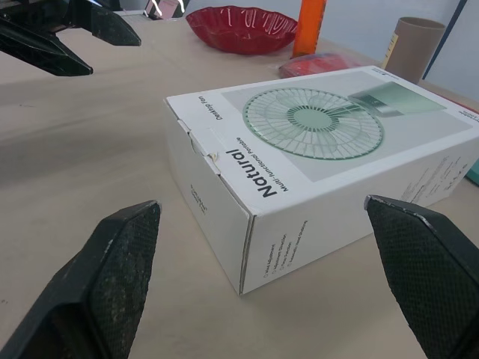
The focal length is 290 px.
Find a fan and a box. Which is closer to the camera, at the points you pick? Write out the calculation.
Fan: at (311, 123), depth ≈ 22.0 cm
Box: at (278, 161), depth ≈ 18.3 cm
Comparison: 18.3 < 22.0
Closer: box
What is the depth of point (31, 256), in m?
0.213
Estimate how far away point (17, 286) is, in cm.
19.6
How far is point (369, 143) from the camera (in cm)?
20.3
